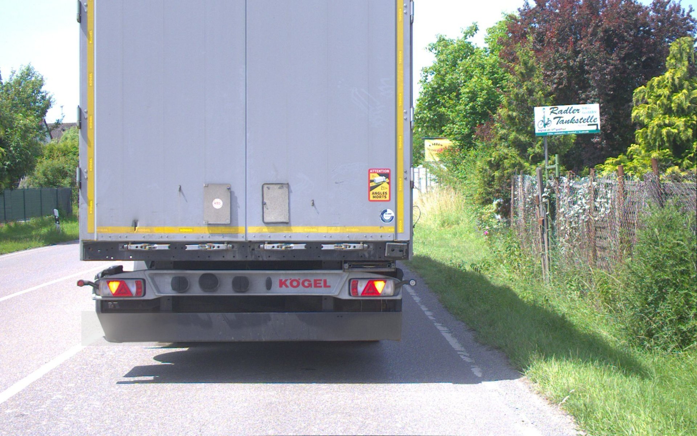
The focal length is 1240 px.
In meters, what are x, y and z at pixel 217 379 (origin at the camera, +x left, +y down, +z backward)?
(1.03, 1.32, -9.98)

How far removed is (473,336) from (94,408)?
520 centimetres

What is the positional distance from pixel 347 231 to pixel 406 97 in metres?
1.11

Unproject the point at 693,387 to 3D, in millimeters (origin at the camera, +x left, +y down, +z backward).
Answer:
(-2710, 1344, -9711)

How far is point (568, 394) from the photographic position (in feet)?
28.4

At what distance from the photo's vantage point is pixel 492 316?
45.8 feet

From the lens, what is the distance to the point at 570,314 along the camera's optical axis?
14784 millimetres

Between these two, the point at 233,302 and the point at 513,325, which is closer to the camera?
the point at 233,302

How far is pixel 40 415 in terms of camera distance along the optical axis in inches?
333

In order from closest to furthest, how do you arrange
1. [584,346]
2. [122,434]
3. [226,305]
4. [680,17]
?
[122,434] < [226,305] < [584,346] < [680,17]

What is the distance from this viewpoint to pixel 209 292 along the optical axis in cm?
953

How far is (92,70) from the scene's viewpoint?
30.7 feet

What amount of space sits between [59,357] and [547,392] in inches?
181

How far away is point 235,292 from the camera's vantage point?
955 centimetres

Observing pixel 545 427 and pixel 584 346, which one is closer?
pixel 545 427

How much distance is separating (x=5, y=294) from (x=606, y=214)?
8762 millimetres

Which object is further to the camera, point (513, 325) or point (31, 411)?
point (513, 325)

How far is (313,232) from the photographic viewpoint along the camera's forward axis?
9334 mm

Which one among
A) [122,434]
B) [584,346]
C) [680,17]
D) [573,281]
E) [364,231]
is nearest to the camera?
[122,434]

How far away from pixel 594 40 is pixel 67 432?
99.5 feet

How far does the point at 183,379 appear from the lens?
9864 millimetres

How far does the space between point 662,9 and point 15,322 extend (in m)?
25.2

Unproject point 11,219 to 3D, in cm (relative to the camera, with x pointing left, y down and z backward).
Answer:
(1216, 20, -4522)
